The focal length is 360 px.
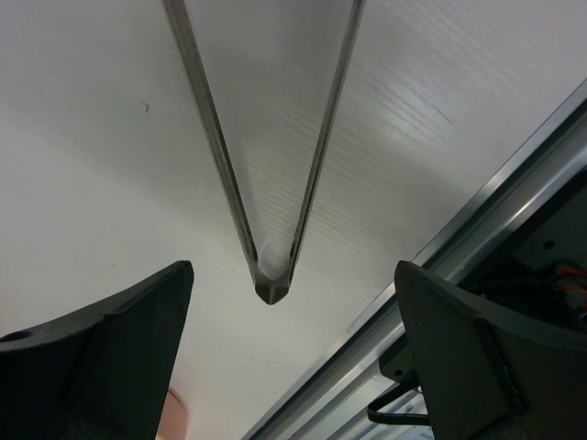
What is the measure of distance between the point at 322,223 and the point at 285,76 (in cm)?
8.9

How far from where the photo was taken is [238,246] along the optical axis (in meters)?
0.24

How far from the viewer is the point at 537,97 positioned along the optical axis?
0.18 metres

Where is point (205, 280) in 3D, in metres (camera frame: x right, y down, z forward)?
(-0.064, 0.040, 0.252)

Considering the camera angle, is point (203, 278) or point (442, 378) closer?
point (442, 378)

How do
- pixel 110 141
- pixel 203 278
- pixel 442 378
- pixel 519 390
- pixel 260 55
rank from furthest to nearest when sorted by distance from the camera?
pixel 203 278, pixel 110 141, pixel 260 55, pixel 442 378, pixel 519 390

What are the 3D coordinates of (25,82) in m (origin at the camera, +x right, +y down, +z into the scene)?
(-0.147, -0.077, 0.192)

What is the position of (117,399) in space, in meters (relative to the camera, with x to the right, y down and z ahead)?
(-0.045, 0.044, 0.089)

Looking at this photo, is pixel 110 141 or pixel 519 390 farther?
pixel 110 141

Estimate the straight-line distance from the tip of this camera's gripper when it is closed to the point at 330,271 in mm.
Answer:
98

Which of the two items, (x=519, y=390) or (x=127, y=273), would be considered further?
(x=127, y=273)

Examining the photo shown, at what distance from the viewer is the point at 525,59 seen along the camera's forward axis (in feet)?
0.57

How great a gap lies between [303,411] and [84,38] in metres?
0.32

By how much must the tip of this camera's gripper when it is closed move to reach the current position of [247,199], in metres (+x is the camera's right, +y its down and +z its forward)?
(-0.029, -0.034, 0.071)

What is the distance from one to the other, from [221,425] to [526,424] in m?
0.33

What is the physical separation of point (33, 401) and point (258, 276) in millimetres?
187

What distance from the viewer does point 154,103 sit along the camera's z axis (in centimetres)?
19.5

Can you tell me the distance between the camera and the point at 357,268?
0.24m

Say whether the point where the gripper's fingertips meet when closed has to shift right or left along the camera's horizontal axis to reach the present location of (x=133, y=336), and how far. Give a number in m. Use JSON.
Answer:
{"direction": "left", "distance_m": 0.043}

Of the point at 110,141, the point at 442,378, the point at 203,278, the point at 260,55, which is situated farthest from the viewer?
the point at 203,278

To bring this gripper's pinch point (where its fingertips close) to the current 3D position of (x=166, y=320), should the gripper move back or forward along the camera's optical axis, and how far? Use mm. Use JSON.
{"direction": "back", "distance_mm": 28}

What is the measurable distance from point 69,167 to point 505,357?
23.9 cm

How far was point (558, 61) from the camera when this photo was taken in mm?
175

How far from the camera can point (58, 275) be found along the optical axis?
10.10 inches

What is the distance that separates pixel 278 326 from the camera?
270 mm

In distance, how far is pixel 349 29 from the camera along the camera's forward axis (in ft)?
0.57

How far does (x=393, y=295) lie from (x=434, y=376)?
0.14m
